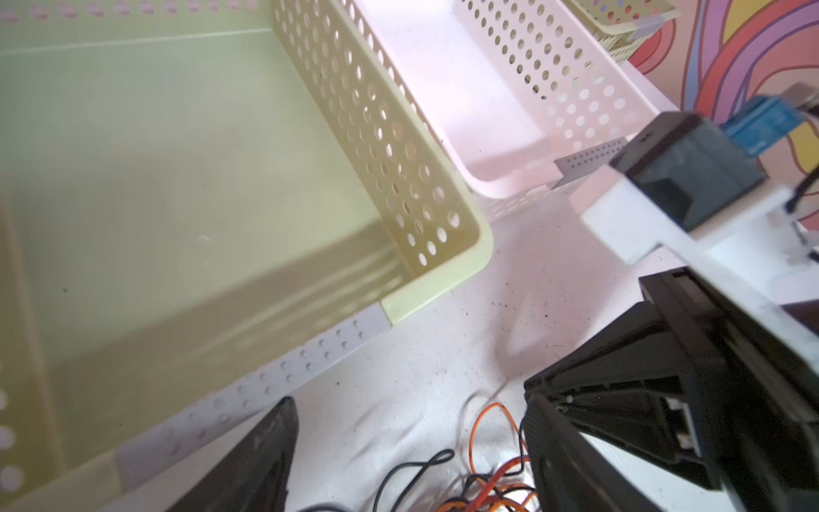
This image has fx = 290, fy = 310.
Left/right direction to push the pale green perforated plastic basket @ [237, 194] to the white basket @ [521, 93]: right.
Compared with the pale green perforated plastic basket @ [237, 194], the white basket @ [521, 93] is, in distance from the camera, farther.
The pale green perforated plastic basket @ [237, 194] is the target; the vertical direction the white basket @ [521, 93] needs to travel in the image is down.
